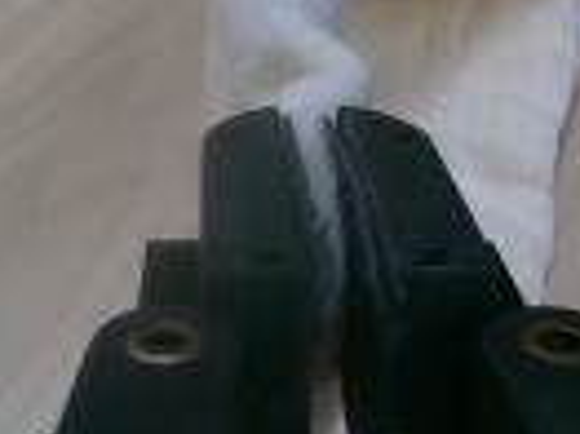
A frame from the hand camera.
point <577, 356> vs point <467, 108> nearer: Point <577, 356>
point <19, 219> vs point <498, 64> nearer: Point <19, 219>
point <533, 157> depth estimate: 23.3cm
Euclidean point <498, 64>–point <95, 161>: 10.7cm
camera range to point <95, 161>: 22.0cm
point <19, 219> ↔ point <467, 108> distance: 11.1cm
